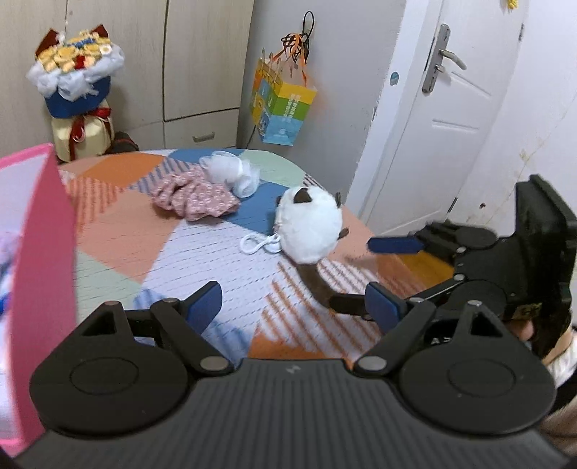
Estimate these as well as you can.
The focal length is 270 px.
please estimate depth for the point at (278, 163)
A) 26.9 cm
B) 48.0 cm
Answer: B) 48.0 cm
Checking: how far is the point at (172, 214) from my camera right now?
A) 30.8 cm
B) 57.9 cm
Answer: A) 30.8 cm
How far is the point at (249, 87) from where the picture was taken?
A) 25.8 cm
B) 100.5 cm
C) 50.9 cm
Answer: B) 100.5 cm
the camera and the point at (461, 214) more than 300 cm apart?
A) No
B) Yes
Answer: A) No
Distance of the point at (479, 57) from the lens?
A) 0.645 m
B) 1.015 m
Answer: A) 0.645 m
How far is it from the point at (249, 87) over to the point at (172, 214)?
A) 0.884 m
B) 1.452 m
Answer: A) 0.884 m
